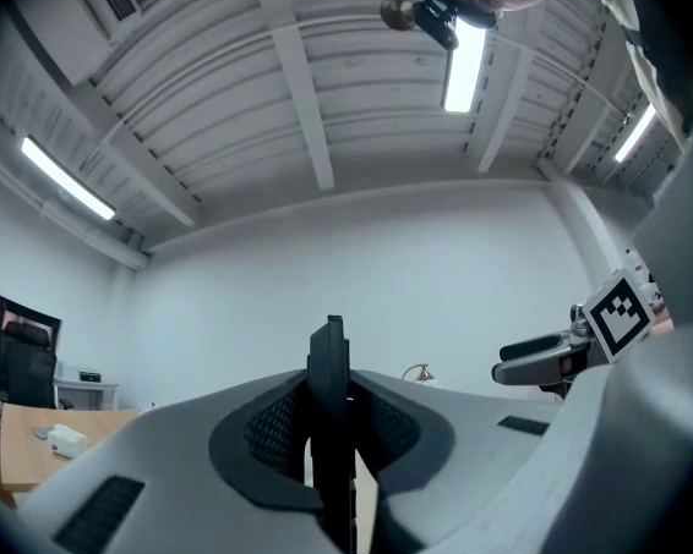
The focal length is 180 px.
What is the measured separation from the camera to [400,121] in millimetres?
1434

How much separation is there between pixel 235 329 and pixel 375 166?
2.180 meters

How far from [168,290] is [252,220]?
1.416 meters

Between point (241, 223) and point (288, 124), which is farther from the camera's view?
point (241, 223)

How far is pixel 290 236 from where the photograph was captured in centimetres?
174.9

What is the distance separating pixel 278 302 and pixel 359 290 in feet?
2.316

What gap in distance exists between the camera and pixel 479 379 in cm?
119.1

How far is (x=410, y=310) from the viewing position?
4.681 feet

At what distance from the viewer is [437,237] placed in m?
1.612

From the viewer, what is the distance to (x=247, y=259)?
171.0cm

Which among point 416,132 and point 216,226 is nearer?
point 416,132

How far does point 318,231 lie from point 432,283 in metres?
1.130

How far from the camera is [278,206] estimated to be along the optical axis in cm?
176.9

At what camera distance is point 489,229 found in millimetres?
1598

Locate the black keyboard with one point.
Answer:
(328,358)

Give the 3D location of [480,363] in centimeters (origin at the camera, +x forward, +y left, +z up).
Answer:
(123.1, -106.6, -68.5)

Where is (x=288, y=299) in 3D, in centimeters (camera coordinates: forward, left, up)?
(153.8, 50.0, -19.3)
